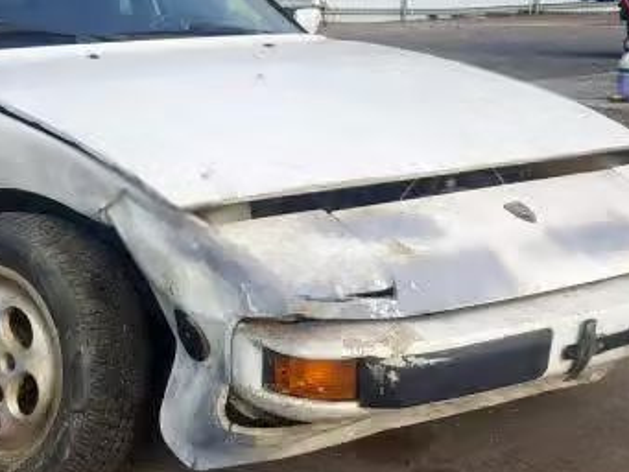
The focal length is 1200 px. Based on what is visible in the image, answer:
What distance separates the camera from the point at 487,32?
64.8 feet

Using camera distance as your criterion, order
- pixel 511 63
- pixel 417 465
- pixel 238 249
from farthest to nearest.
pixel 511 63 → pixel 417 465 → pixel 238 249

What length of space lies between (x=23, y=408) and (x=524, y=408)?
1.66 meters

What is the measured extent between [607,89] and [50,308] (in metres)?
9.64

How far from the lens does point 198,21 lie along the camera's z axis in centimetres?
430

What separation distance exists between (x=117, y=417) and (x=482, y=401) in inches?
34.6

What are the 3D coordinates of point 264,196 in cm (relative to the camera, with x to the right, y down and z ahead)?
(-11, -9, 271)

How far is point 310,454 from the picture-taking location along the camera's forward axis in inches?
136

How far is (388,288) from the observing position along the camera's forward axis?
103 inches

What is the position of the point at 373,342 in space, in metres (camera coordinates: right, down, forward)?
(0.12, 0.22, 2.54)

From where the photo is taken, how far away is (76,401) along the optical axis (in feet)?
9.13

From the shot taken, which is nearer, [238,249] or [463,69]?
[238,249]

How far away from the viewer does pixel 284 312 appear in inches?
98.1

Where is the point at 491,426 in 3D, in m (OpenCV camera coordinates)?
(0.54, 0.58, 3.71)

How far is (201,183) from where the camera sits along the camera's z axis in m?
2.68

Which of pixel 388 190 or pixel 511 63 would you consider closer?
pixel 388 190

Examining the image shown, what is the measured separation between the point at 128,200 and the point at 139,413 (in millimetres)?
547

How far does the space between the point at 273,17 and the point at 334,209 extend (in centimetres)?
195

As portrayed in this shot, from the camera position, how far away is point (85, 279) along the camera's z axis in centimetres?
279

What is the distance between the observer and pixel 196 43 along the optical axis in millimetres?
4072

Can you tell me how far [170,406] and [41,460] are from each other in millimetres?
451

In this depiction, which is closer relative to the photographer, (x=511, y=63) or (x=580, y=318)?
(x=580, y=318)

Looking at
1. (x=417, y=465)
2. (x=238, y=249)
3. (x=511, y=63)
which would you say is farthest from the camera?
(x=511, y=63)
